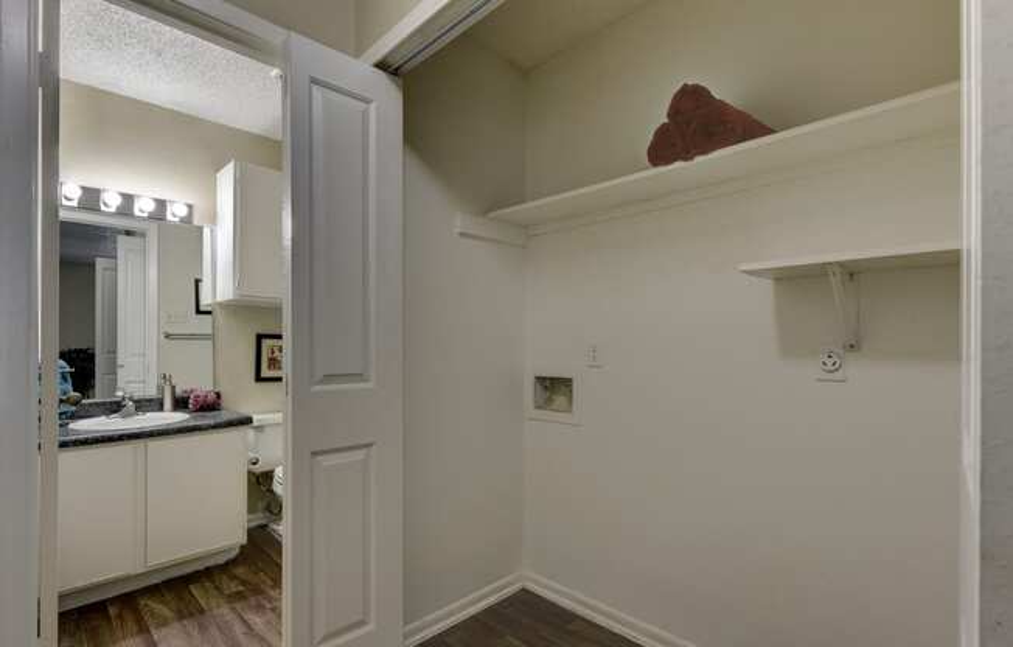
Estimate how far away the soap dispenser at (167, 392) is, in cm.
294.7
